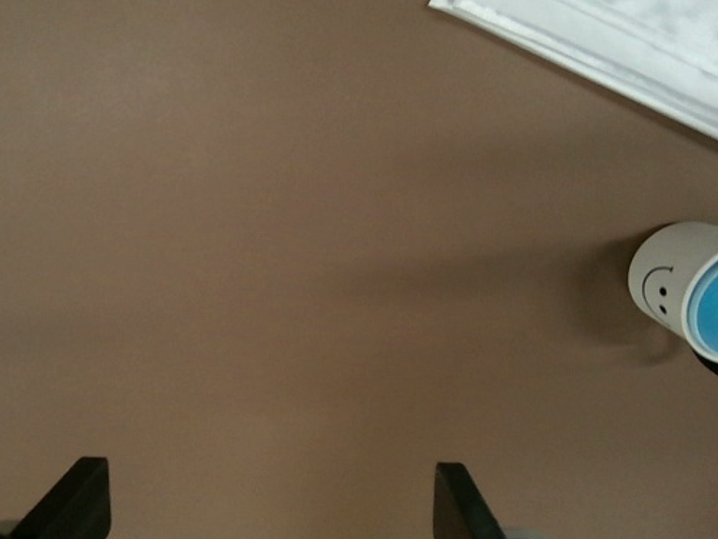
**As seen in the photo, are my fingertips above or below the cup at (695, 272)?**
In the photo, the fingertips are below the cup at (695, 272).

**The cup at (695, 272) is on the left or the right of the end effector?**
With the gripper as reference, the cup at (695, 272) sits to the right.

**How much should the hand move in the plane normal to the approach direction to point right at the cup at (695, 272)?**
In the gripper's own frame, pointing the fingers straight at the cup at (695, 272) calls for a shift of 28.7 centimetres to the right and 4.7 centimetres up.

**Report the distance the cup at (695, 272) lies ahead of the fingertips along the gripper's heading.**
The fingertips would draw level with the cup at (695, 272) after a forward move of 23.4 centimetres.

